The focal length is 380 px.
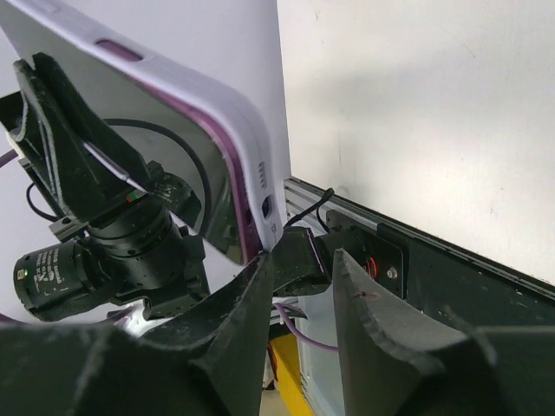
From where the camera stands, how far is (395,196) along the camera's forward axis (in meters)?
0.42

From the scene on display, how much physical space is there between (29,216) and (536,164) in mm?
719

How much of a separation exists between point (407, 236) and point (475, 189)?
0.379 ft

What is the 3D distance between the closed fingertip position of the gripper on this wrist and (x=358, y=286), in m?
0.05

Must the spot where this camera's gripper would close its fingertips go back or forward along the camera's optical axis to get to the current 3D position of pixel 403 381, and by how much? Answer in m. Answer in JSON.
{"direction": "back", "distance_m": 0.099}

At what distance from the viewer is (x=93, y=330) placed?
0.04 m

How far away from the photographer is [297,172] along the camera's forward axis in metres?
0.71

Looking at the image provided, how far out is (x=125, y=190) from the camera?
0.765 ft

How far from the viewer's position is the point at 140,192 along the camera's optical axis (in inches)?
9.56

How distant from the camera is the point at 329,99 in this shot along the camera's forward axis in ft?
1.77

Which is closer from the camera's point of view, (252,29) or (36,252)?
(36,252)

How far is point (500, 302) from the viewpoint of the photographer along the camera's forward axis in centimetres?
30.1

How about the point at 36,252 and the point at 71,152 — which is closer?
the point at 71,152

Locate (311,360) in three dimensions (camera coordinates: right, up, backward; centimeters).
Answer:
(7.8, -34.3, -82.9)

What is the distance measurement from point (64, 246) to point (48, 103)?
0.15 m

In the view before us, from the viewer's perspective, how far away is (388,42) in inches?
15.23

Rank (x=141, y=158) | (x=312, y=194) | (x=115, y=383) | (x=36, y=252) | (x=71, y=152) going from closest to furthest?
1. (x=115, y=383)
2. (x=71, y=152)
3. (x=141, y=158)
4. (x=36, y=252)
5. (x=312, y=194)

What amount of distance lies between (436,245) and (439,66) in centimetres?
17.2

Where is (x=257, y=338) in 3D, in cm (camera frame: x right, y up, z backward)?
(-0.5, -3.2, -9.3)

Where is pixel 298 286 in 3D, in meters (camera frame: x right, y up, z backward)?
(0.026, -0.095, -0.453)

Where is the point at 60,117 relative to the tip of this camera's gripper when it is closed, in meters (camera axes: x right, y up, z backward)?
(-0.115, 0.063, -0.039)

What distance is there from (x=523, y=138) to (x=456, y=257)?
131 millimetres

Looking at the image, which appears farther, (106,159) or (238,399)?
(106,159)

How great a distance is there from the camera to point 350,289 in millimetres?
99

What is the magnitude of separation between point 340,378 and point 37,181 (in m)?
0.61

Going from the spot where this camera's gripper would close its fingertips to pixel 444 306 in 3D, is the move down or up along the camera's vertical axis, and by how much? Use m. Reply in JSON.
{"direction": "down", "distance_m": 0.082}

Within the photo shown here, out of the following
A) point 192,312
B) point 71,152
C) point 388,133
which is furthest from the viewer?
point 388,133
